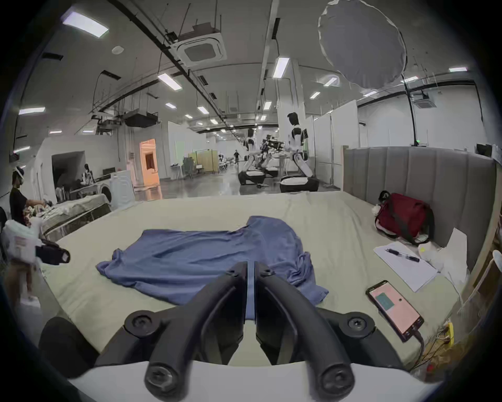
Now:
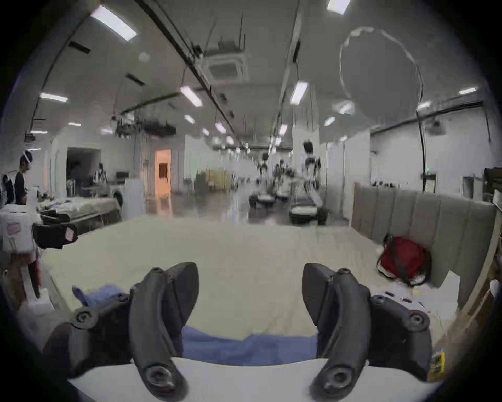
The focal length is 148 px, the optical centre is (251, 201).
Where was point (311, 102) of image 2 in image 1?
[293, 75]
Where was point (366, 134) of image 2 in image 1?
[353, 105]
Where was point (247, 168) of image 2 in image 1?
[235, 148]
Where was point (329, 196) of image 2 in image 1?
[318, 167]
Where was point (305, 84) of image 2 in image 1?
[286, 59]
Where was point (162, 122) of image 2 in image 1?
[143, 112]
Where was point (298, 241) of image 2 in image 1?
[289, 205]
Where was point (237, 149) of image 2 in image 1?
[222, 130]
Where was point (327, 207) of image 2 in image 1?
[318, 178]
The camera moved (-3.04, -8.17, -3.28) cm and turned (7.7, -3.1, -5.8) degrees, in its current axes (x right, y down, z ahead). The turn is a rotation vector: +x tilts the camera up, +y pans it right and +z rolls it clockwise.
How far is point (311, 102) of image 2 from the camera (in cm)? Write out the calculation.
In image 1: (293, 75)
Lens distortion: too large to triangulate
Depth ≈ 523.3 cm
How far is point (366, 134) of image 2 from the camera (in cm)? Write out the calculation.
In image 1: (353, 105)
Lens distortion: too large to triangulate
Depth ≈ 195.1 cm
